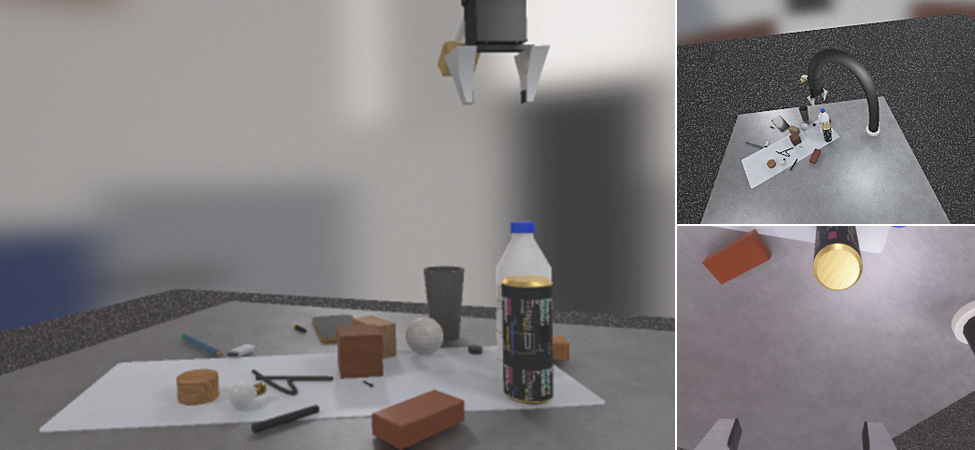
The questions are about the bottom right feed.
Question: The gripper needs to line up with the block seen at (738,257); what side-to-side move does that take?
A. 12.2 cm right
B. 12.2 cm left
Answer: B. 12.2 cm left

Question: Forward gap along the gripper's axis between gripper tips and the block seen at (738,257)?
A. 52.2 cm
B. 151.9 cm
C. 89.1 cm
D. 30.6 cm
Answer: D. 30.6 cm

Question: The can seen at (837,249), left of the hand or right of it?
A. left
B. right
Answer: B. right

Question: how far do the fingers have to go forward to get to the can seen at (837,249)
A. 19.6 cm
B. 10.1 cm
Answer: A. 19.6 cm

